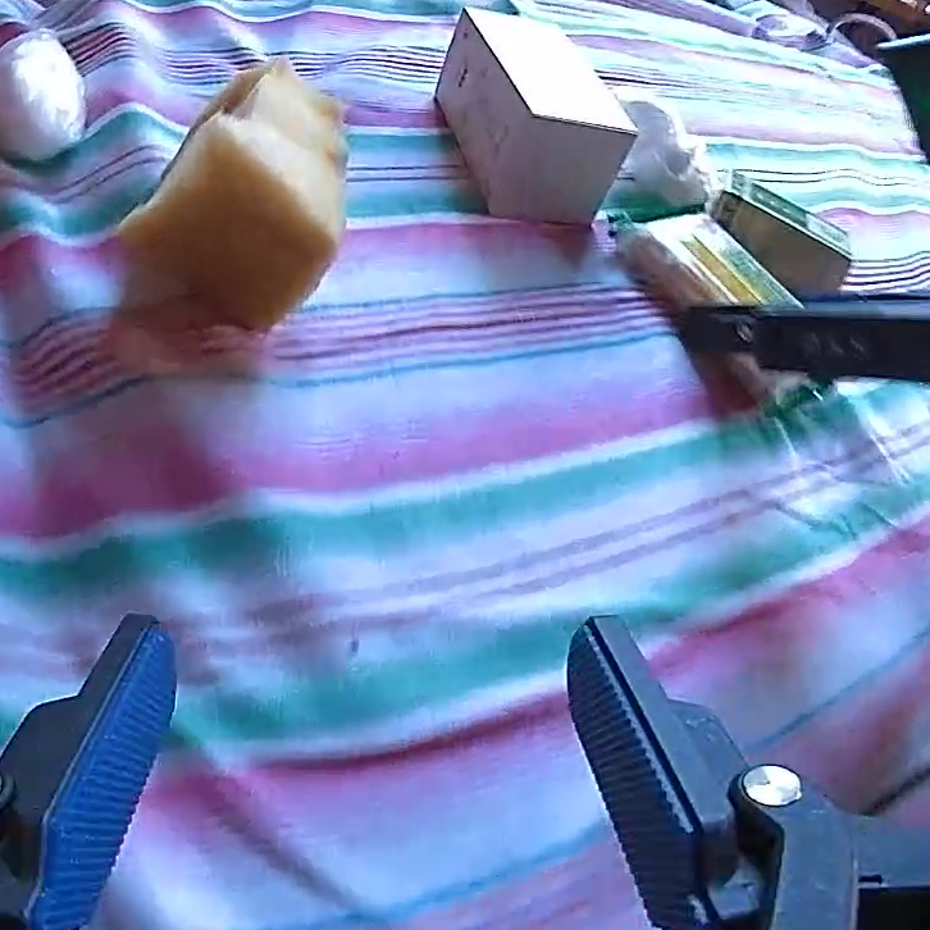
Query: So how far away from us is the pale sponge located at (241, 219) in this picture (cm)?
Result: It's 21.6 cm away.
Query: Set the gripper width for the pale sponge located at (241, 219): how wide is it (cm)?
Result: I'd say 5.4 cm.
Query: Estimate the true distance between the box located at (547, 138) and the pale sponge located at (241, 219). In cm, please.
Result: It's about 13.6 cm.
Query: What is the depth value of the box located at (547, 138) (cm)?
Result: Depth: 28.5 cm.
